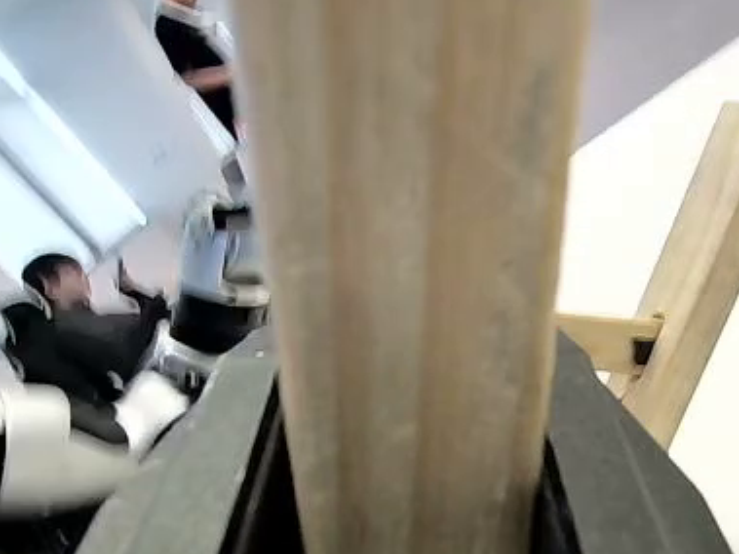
Question: Distance of the short crossbar at <611, 346> from the lens (inches)? Just the number.
Answer: 7.0

Question: How far apart, point to point, are the short crossbar at <611, 346> and the spot at <314, 543> (inches)? Just the number.
Answer: 5.5

Question: Work out how far the spot at <289, 457> is from the camera's viewpoint. (Unit: inches) Just the number.
Answer: 2.5

Question: Depth to the spot at <314, 543>, please. (Unit: inches) Just the number.
Answer: 2.4

Question: How far into the scene is the spot at <654, 340>, counting from the camera (inches)? Just the number.
Answer: 7.0

Question: Who is nearer to the camera, the spot at <548, 447> or the spot at <16, 412>?
Answer: spot at <548, 447>

Question: Tell me the distance between the spot at <16, 412> and the spot at <566, 449>. (Unit: inches) Just the number.
Answer: 14.4

Question: Where along the depth axis is the spot at <644, 461>, counting from the camera (inches)? Just the number.
Answer: 2.3

